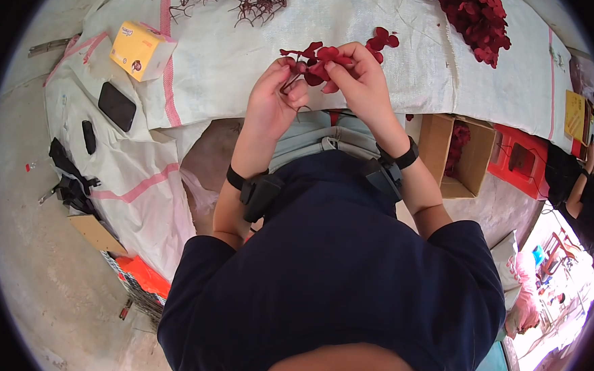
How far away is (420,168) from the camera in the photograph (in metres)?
0.265

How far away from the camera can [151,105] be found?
0.347 meters

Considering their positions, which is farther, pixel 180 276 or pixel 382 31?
pixel 382 31

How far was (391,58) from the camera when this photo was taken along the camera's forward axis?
294mm

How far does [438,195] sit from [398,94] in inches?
7.49

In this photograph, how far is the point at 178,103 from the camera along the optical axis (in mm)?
348

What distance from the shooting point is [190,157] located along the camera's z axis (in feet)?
3.551

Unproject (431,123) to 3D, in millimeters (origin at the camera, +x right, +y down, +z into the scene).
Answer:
(602, -282, 759)

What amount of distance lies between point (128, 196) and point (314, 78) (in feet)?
2.105

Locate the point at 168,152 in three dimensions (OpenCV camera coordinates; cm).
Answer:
(-43.4, -11.3, 59.8)

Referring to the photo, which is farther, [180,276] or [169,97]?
[169,97]

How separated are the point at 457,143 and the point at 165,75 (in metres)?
1.259

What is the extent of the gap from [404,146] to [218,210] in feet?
0.939

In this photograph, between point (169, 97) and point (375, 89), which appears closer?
point (375, 89)

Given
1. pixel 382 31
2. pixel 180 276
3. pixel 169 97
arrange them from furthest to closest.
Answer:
pixel 169 97, pixel 382 31, pixel 180 276

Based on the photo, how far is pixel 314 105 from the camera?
0.339 metres

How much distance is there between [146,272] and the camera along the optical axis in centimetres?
63.3

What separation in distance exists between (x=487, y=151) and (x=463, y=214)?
58.9 cm

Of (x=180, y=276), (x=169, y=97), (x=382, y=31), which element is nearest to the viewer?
(x=180, y=276)

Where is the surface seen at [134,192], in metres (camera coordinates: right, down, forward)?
(-0.533, 0.022, 0.524)

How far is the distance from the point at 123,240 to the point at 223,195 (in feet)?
2.358

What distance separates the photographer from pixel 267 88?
8.46 inches

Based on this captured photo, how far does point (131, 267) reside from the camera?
0.617 meters
